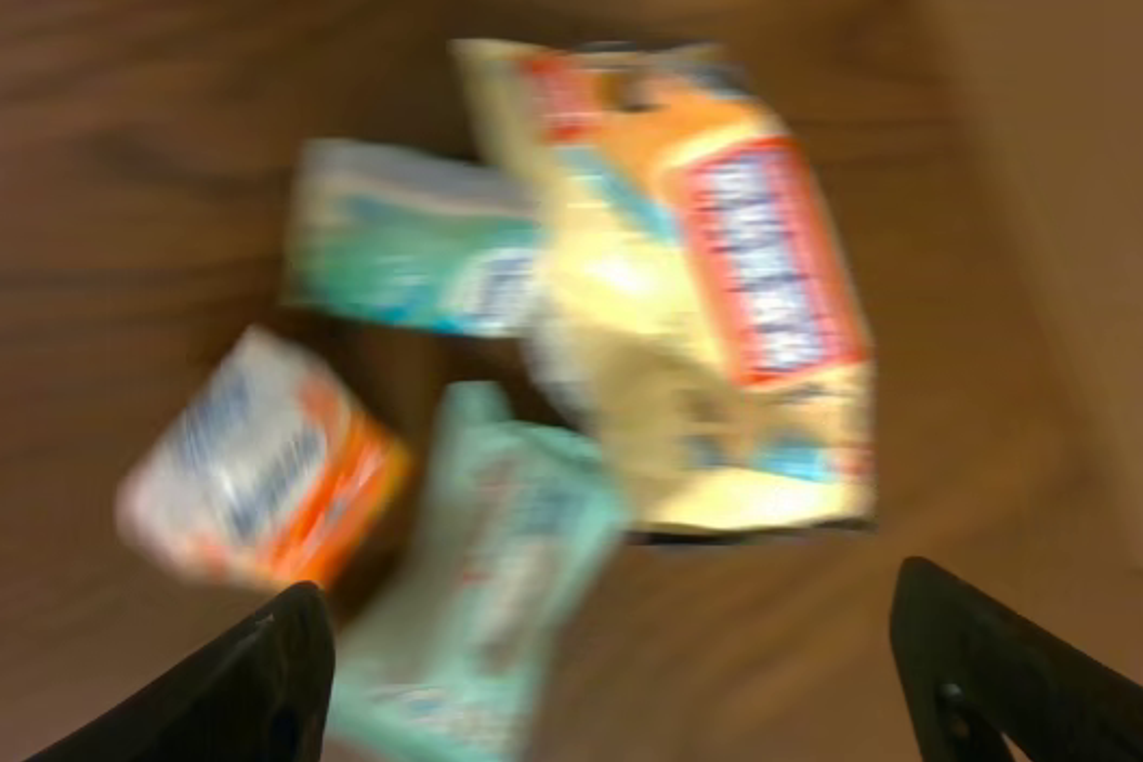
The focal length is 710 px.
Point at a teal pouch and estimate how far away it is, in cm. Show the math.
Pixel: (416, 230)
Opposite edges: (403, 326), (427, 157)
Size in the image = sqrt((427 - 403)^2 + (326 - 157)^2) = 171 px
Physical size: about 5.6 cm
Distance = focal length * physical size / size in the image = 710 * 5.6 / 171 = 23.3 cm
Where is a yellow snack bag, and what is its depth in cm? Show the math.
Pixel: (704, 347)
Opposite edges: (626, 49), (747, 530)
Size in the image = sqrt((747 - 626)^2 + (530 - 49)^2) = 496 px
Physical size: about 17.1 cm
Distance = focal length * physical size / size in the image = 710 * 17.1 / 496 = 24.5 cm
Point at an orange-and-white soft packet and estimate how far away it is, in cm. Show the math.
Pixel: (258, 492)
Opposite edges: (183, 416), (350, 553)
Size in the image = sqrt((350 - 183)^2 + (553 - 416)^2) = 216 px
Physical size: about 6.6 cm
Distance = focal length * physical size / size in the image = 710 * 6.6 / 216 = 21.7 cm
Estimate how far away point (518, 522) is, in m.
0.223
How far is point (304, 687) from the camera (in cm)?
8.6
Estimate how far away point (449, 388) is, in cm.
25.4
